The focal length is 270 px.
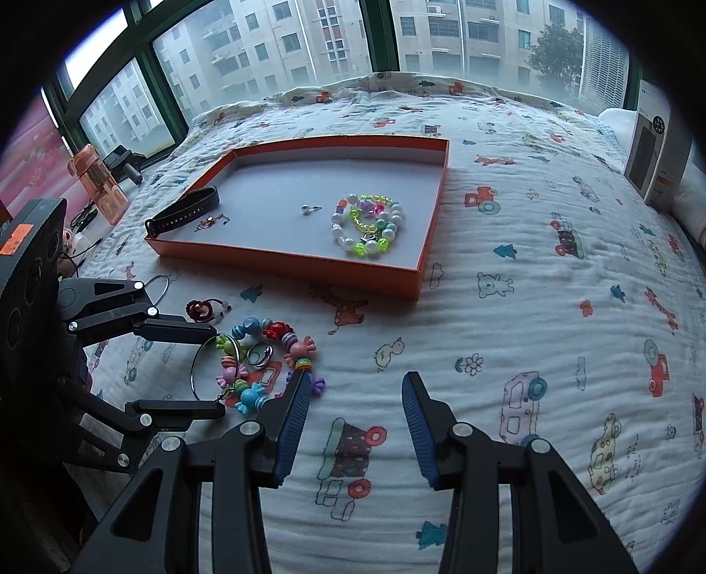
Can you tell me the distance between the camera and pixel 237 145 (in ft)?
1.323

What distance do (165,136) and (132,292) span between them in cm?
85.7

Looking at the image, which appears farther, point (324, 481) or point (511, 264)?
point (511, 264)

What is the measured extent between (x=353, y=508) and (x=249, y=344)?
0.121 metres

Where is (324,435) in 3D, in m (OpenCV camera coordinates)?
(-0.016, 0.070, 0.133)

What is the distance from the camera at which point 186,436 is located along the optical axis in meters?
0.140

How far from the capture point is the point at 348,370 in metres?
0.154

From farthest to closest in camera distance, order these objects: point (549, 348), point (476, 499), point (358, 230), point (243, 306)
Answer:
point (358, 230) → point (243, 306) → point (549, 348) → point (476, 499)

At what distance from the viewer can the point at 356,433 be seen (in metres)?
0.132

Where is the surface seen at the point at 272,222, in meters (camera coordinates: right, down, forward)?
(-0.078, -0.079, 0.244)

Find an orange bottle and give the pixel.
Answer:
[94, 180]

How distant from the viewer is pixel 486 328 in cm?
15.2

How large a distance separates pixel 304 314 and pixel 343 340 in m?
0.035

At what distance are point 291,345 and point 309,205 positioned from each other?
15.2 cm

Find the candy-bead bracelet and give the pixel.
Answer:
(299, 349)

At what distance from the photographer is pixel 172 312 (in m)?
0.207

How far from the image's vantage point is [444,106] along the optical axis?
0.368m

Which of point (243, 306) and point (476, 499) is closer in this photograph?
point (476, 499)

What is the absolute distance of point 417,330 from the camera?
0.160 meters

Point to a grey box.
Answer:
[658,155]
